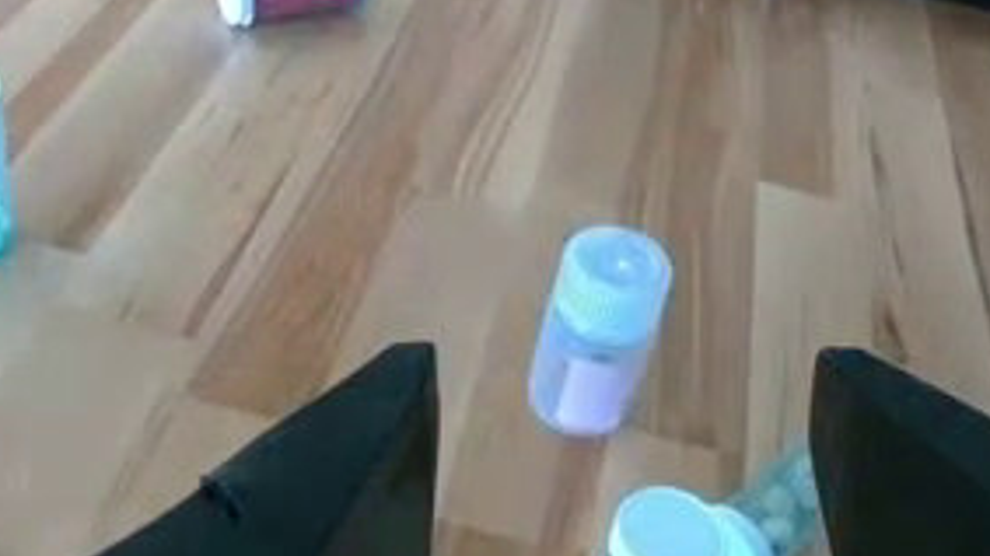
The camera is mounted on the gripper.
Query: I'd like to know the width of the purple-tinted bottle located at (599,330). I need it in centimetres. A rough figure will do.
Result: ~3cm
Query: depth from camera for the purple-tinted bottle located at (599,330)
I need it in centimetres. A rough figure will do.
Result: ~32cm
